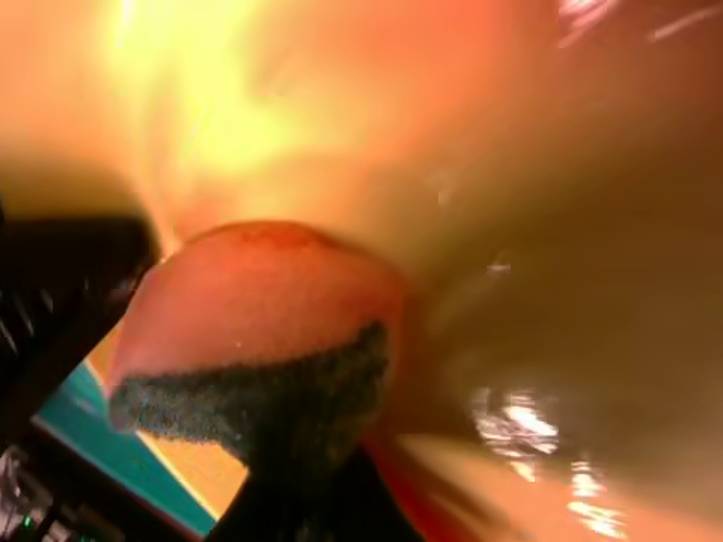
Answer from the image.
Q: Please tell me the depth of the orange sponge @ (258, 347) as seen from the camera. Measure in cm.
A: 7.1
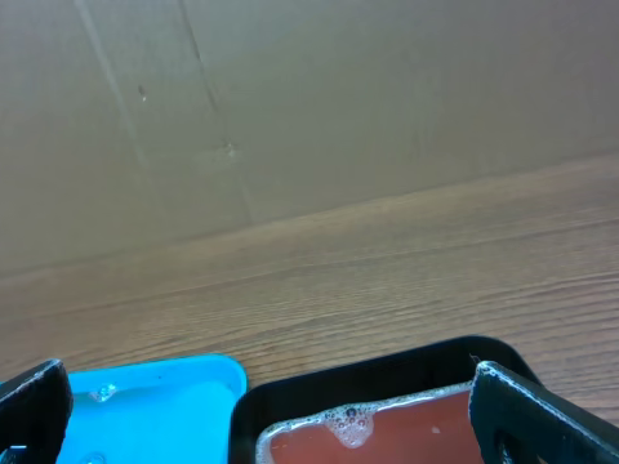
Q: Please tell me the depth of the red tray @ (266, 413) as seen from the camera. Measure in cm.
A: 29.2
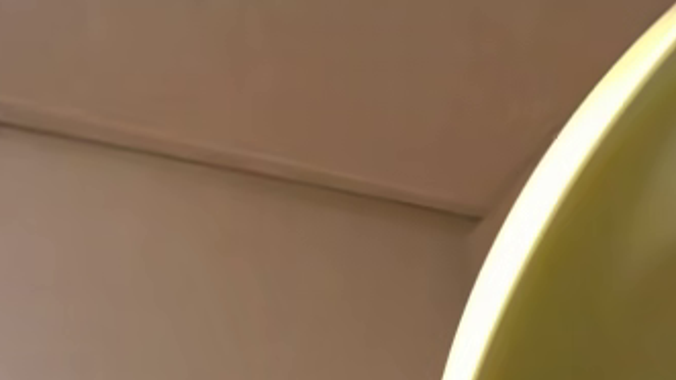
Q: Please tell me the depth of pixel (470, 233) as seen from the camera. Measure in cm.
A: 93.0
